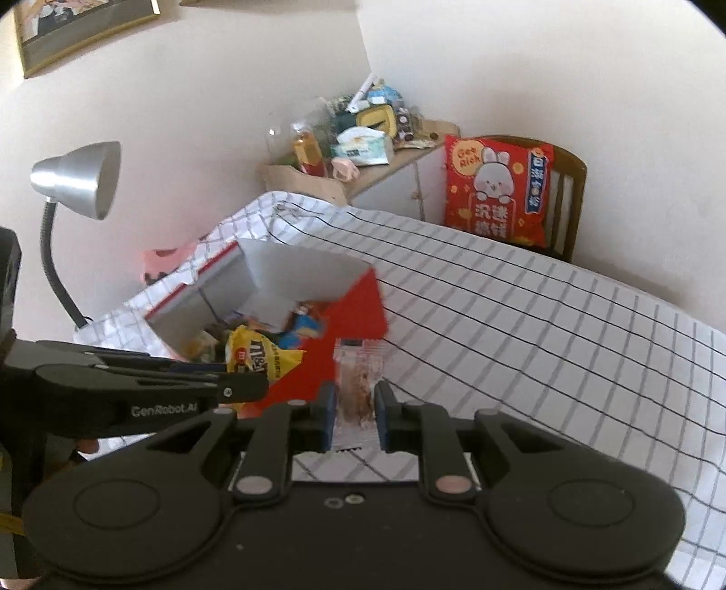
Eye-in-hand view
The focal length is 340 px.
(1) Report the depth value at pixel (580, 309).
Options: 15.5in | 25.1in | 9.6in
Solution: 15.5in
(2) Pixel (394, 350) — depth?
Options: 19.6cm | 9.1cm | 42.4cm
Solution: 42.4cm
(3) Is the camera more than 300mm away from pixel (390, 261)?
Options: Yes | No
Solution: Yes
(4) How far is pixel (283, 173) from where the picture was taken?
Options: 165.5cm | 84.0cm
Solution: 84.0cm
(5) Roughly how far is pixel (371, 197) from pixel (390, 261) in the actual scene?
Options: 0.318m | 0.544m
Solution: 0.318m
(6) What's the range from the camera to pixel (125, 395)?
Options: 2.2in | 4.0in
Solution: 4.0in
